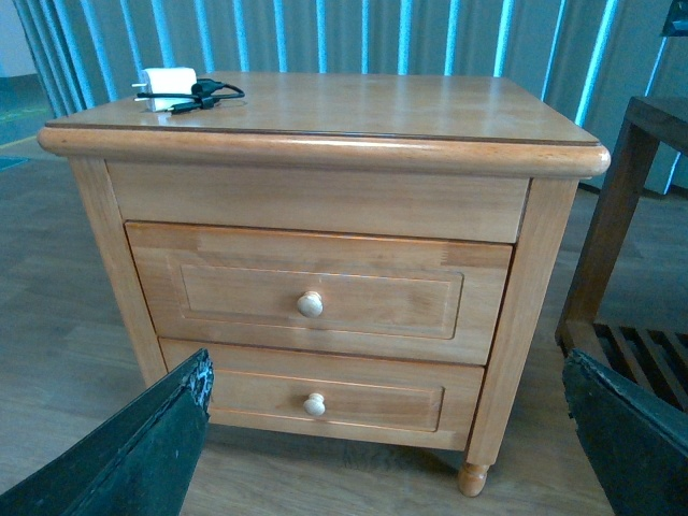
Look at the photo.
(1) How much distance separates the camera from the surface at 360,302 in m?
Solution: Around 0.429m.
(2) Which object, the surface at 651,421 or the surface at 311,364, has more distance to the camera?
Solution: The surface at 311,364 is farther.
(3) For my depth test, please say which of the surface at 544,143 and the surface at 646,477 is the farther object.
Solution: Looks like the surface at 544,143.
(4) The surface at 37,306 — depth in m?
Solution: The depth is 0.995m.
